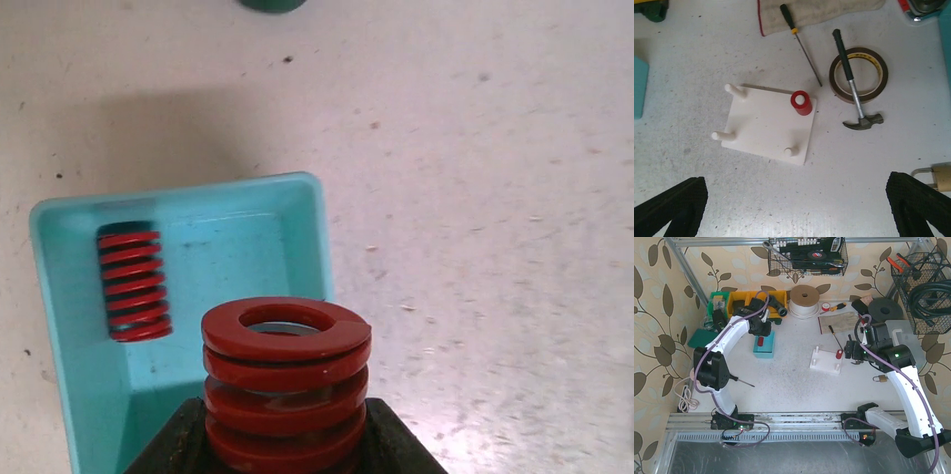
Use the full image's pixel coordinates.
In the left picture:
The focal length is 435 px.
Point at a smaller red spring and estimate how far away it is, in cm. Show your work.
Pixel: (131, 283)
Edges: (102, 285), (164, 277)
Size in the image = sqrt((164 - 102)^2 + (285 - 277)^2) = 63 px
Actual size ≈ 2.9 cm
Depth = focal length * actual size / size in the image = 435 * 2.9 / 63 = 20.0 cm
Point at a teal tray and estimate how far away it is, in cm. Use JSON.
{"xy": [244, 237], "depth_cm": 22.9}
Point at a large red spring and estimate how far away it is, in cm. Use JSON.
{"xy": [284, 409], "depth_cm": 7.6}
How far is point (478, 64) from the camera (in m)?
0.243
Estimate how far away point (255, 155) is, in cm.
23.1
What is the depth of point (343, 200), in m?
0.239
